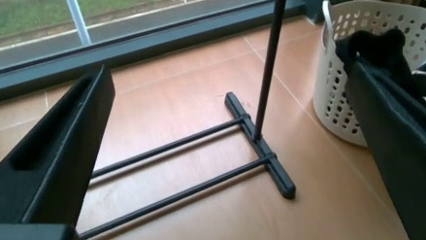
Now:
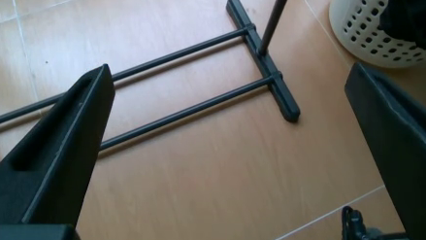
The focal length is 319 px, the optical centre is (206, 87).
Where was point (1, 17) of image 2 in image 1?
[34, 116]
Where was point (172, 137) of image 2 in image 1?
[177, 215]
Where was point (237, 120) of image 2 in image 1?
[238, 198]
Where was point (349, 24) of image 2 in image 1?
[329, 109]
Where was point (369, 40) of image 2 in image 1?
[347, 120]
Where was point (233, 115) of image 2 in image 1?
[234, 193]
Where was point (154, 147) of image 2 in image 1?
[161, 225]
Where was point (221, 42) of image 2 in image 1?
[221, 130]
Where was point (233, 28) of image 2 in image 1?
[231, 118]
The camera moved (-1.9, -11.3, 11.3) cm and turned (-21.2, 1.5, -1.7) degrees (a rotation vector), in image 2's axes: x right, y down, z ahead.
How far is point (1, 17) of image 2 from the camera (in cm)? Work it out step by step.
Match in image 1: (34, 116)
Lens distortion: small
With the camera's turn undone = (34, 116) rotated by (21.2, -1.5, 1.7) degrees = (17, -11)
Shift in y = -11 − 17 = -28 px
Pixels from centre = -11 − 87 = -98 px
Depth = (focal length × move down − pixels from centre × move ahead) / shift = (319 × (-11.3) − (-98) × 11.3) / (-28) = (-3604.7 − (-1107.4)) / (-28) = -2497.3 / (-28) = 89.2 cm
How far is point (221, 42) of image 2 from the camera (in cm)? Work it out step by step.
Match in image 1: (221, 130)
Lens distortion: small
With the camera's turn undone = (221, 130) rotated by (21.2, -1.5, 1.7) degrees = (213, 11)
Shift in y = 11 − 42 = -31 px
Pixels from centre = 11 − 87 = -76 px
Depth = (focal length × move down − pixels from centre × move ahead) / shift = (319 × (-11.3) − (-76) × 11.3) / (-31) = (-3604.7 − (-858.8)) / (-31) = -2745.9 / (-31) = 88.6 cm
